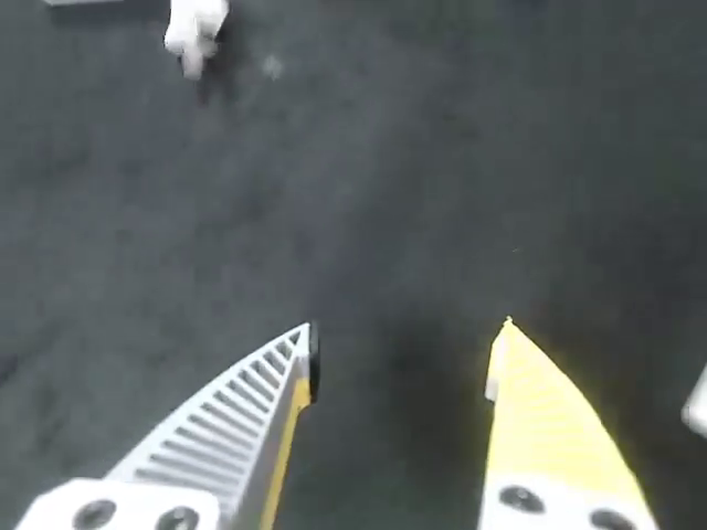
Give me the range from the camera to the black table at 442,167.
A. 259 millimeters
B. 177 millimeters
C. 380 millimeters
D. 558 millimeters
B. 177 millimeters
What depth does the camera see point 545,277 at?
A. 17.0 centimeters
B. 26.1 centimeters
A. 17.0 centimeters
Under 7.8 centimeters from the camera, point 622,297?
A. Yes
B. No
B. No
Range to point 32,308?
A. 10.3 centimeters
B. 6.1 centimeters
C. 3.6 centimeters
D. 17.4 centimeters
D. 17.4 centimeters
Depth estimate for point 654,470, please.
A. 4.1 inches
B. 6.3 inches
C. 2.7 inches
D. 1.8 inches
B. 6.3 inches
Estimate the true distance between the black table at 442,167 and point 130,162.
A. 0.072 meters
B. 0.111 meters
B. 0.111 meters
